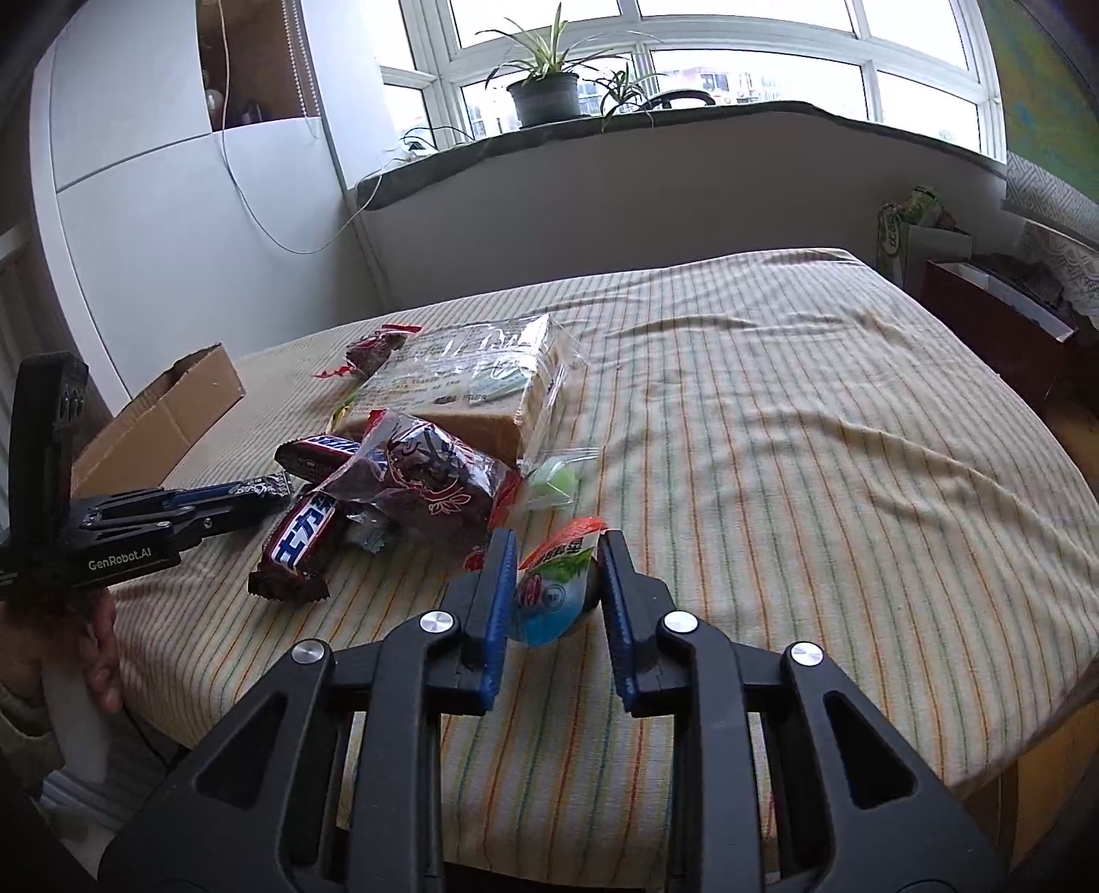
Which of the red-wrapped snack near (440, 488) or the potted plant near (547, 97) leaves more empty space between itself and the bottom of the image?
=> The potted plant.
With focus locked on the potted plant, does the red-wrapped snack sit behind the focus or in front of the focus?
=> In front of the focus.
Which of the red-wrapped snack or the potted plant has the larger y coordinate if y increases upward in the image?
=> The potted plant.
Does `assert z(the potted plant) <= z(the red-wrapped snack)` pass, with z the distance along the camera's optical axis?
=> No.
